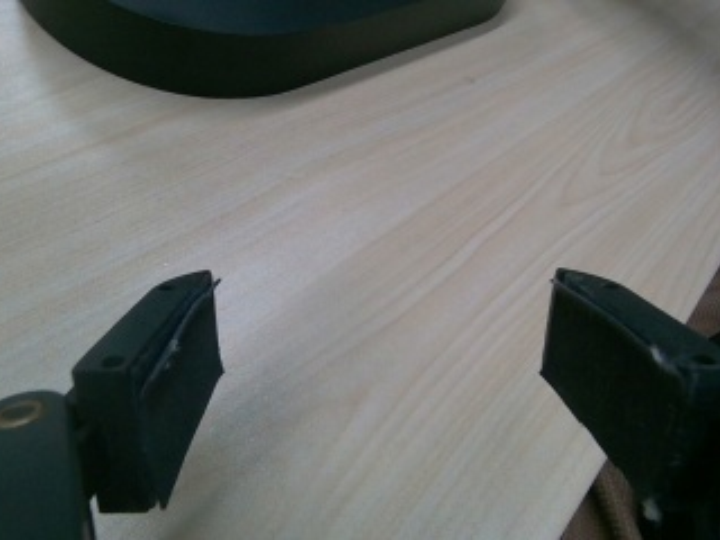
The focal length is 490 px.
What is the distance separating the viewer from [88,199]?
151 millimetres

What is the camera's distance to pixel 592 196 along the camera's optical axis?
239 millimetres

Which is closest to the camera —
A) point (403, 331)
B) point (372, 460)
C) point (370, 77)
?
point (372, 460)

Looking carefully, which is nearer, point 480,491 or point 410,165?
point 480,491

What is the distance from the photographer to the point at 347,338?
15.8cm

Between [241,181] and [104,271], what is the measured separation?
0.188 ft

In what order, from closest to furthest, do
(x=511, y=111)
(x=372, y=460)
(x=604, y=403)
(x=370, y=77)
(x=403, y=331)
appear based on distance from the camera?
(x=604, y=403)
(x=372, y=460)
(x=403, y=331)
(x=370, y=77)
(x=511, y=111)

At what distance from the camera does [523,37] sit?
299 millimetres

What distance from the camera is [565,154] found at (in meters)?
0.251

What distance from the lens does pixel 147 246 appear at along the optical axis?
150mm

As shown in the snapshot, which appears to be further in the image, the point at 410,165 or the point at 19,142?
the point at 410,165

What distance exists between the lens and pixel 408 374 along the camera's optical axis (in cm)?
15.9

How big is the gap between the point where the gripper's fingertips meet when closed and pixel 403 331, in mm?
55

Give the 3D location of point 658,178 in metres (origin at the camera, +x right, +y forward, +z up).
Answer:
(0.158, 0.266, 0.048)

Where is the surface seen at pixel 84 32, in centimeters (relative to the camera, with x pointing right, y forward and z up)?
(-9.8, 16.8, 8.5)

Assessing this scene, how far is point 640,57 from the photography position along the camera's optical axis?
338 mm

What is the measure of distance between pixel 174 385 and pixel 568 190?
0.212 m

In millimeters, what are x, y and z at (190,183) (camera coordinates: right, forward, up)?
(-59, 167, 30)

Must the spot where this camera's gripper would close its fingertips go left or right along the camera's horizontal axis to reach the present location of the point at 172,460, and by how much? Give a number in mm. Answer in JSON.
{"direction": "left", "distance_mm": 33}

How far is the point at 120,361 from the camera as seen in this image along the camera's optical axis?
65 mm

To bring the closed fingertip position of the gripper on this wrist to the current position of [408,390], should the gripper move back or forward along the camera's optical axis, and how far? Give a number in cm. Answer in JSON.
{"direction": "forward", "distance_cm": 4.2}

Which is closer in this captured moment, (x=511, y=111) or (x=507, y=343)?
(x=507, y=343)

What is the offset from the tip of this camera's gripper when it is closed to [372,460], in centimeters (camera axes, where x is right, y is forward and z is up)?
(0.0, 2.7, -4.7)

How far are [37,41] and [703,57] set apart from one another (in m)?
0.430

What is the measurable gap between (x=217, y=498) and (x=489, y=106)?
0.704ft

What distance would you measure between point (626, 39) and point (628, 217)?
0.589 feet

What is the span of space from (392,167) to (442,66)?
0.278 feet
